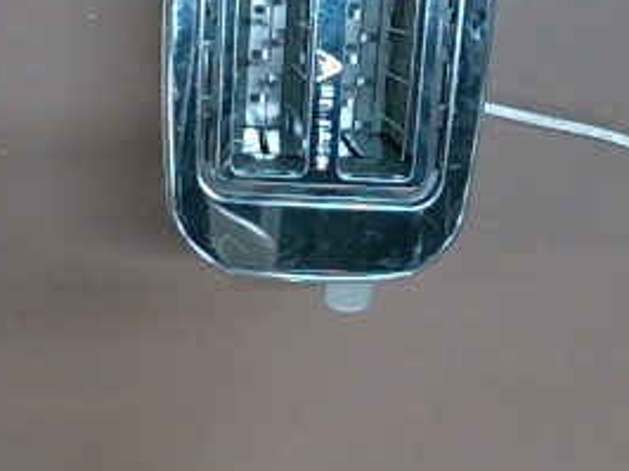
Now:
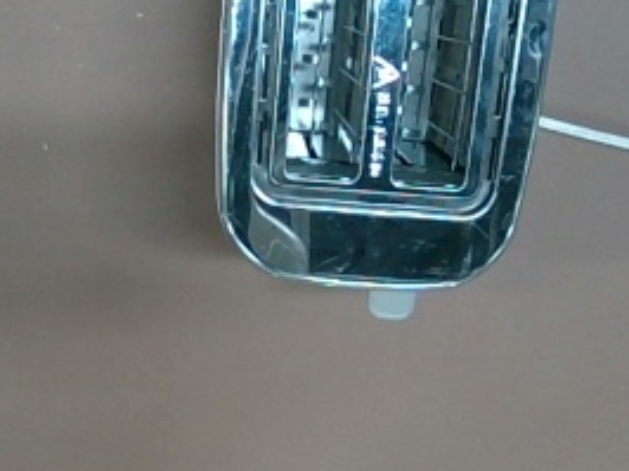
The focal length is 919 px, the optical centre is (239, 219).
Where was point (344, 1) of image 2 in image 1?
out of view
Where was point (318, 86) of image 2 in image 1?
[269, 81]
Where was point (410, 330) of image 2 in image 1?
[368, 322]
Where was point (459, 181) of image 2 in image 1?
[407, 171]
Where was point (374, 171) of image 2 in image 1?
[321, 164]
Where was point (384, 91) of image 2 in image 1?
[327, 83]
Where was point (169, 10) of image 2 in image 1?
[121, 11]
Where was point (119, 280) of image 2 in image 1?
[82, 282]
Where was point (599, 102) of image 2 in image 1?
[554, 89]
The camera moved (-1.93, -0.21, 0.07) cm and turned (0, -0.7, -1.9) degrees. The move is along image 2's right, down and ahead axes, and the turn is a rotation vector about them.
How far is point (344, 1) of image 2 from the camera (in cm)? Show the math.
Match in image 1: out of view, so can't triangulate
Depth ≈ 54.6 cm
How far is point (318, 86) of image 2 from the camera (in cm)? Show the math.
Match in image 1: (269, 81)
Lens distortion: small
With the camera's turn undone = (269, 81) rotated by (0, 0.7, 1.9) degrees = (285, 82)
Parallax in x = 285 - 318 = -33 px
Pixels from centre = 285 - 239 = 46 px
Depth = (focal length · move right - pixels from centre · move ahead) / parallax = (919 · (-1.93) - 46 · 0.07) / (-33) = (-1773.67 - 3.22) / (-33) = -1776.89 / (-33) = 53.8 cm
